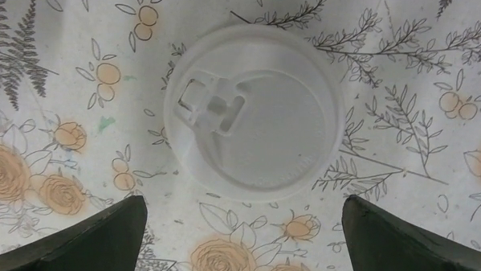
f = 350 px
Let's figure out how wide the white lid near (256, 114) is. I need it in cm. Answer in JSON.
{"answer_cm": 8.5}
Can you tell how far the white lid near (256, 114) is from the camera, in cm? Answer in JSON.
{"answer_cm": 17.4}
